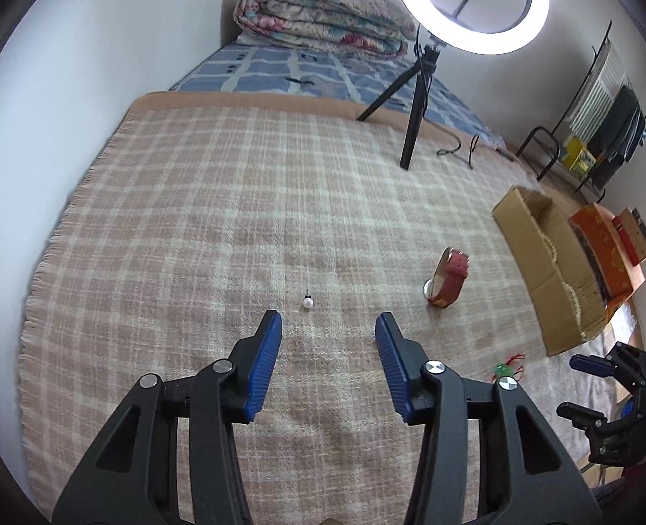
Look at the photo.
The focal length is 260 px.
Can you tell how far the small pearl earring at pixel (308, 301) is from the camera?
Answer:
Roughly 21.2 centimeters.
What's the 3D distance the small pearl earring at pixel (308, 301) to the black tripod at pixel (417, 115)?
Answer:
Roughly 31.6 centimeters.
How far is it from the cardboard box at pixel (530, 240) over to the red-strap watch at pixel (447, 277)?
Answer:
Roughly 19.8 centimeters.
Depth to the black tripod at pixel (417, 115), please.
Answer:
Roughly 32.3 centimeters.
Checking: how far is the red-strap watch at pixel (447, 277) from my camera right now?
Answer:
Roughly 20.2 centimeters.
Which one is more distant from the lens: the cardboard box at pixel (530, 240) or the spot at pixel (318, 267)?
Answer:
The cardboard box at pixel (530, 240).
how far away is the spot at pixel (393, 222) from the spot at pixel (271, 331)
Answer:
Roughly 22.4 centimeters.
